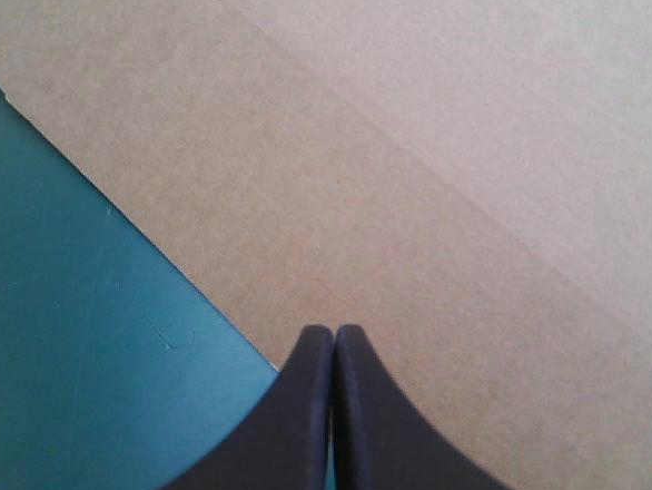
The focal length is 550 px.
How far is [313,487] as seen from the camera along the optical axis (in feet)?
0.213

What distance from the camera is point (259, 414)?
0.274 feet

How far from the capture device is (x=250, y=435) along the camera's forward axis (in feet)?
0.254

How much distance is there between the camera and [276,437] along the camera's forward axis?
3.04 inches

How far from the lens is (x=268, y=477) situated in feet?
0.220

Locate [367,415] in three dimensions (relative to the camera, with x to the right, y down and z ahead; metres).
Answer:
(0.006, 0.025, 0.084)

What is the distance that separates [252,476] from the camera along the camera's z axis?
0.220ft

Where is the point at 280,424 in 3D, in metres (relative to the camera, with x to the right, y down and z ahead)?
(-0.006, 0.026, 0.081)

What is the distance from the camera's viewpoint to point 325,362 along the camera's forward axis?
3.97 inches

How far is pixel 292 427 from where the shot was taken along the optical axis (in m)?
0.080

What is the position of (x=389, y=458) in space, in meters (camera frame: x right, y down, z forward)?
(0.008, 0.027, 0.072)

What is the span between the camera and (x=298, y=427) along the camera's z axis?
80 millimetres
